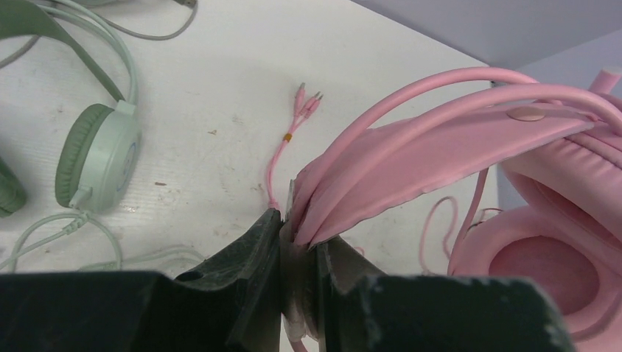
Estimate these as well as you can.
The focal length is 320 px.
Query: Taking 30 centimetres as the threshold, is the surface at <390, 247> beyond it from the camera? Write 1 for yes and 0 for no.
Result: 1
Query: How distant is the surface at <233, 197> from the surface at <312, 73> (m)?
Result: about 0.235 metres
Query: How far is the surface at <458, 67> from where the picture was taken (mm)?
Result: about 711 millimetres
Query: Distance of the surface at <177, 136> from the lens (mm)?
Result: about 391 millimetres
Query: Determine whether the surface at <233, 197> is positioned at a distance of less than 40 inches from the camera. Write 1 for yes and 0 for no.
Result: 1
